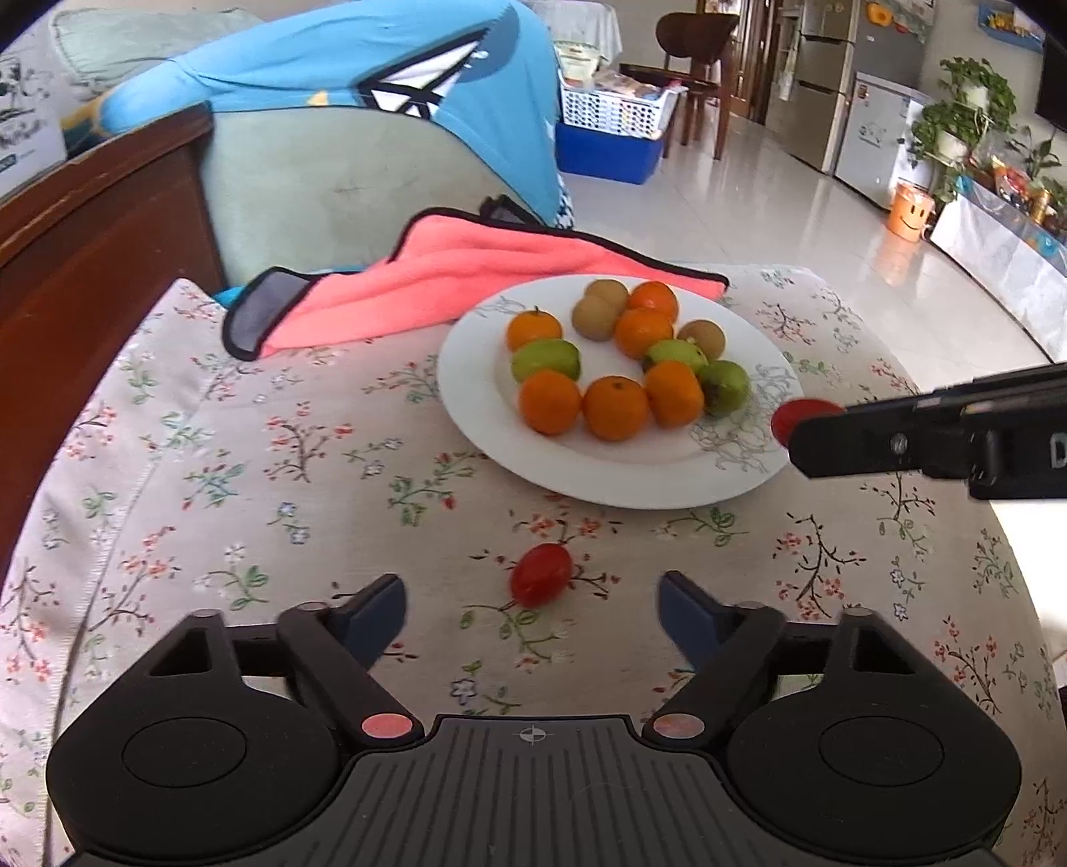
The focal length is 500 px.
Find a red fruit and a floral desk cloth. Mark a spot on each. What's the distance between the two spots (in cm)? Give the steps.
Red fruit: at (542, 573), depth ≈ 17.8 cm
Floral desk cloth: at (209, 479), depth ≈ 22.1 cm
Gap across the image ≈ 17.6 cm
Depth gap = 22.1 - 17.8 = 4.3 cm
Distance = √(gap across the image² + depth gap²) = √(17.6² + 4.3²) = 18.1 cm
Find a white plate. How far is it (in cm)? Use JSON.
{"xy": [717, 459], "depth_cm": 22.5}
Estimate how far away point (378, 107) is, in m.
0.299
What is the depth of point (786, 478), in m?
0.231
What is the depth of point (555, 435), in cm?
23.7
